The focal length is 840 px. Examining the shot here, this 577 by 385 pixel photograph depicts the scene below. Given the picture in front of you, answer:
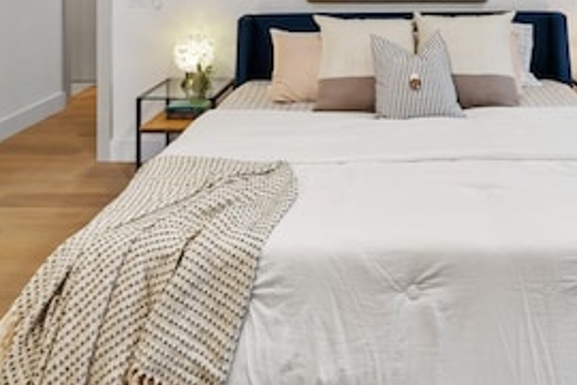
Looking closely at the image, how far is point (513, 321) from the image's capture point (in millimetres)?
2063

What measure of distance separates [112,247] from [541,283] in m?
1.07

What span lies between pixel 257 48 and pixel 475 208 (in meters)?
2.89

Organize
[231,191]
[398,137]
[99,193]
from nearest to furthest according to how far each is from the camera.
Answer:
[231,191], [398,137], [99,193]

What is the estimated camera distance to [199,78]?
16.4ft

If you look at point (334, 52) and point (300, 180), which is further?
point (334, 52)

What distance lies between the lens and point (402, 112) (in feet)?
12.0

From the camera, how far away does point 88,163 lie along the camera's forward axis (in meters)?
5.61

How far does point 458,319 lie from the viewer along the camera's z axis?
208 centimetres

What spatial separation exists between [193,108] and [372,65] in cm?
127

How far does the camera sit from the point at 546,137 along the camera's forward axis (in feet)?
10.3

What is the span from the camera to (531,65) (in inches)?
188

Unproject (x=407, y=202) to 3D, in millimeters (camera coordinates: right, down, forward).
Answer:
(339, 27, 2397)

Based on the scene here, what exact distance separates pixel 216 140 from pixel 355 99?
89cm

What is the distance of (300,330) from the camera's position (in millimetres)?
2117

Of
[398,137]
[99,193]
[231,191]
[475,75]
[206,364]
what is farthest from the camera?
[99,193]

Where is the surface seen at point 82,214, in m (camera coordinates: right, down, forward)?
(-1.04, 0.10, 4.53)

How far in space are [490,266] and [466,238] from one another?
97 millimetres

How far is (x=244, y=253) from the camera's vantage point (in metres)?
2.13

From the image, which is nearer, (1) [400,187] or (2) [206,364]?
(2) [206,364]

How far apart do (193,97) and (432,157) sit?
238cm

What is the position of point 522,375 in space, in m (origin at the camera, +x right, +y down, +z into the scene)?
(0.57, 0.44, 2.06)
